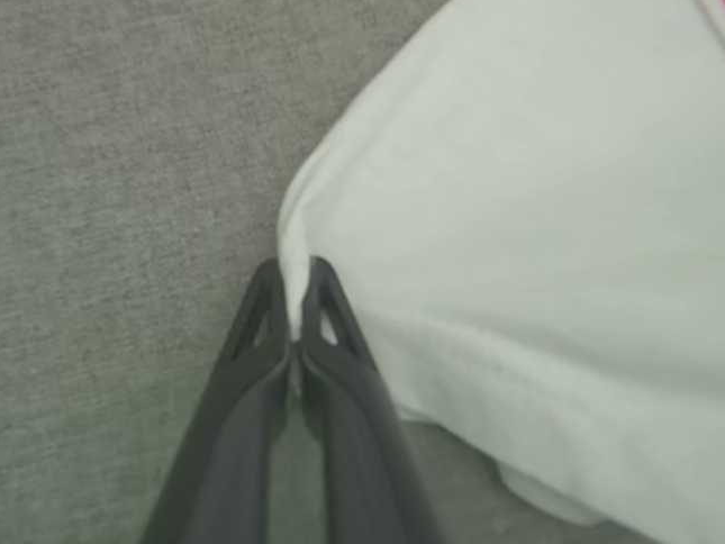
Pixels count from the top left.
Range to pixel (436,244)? 10.7 cm
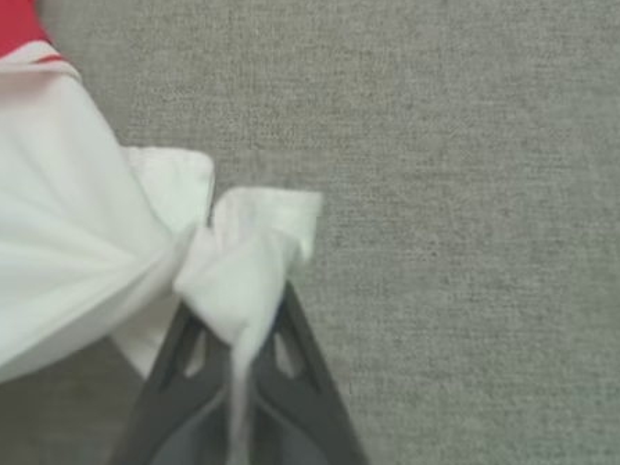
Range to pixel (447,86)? 18.9 cm
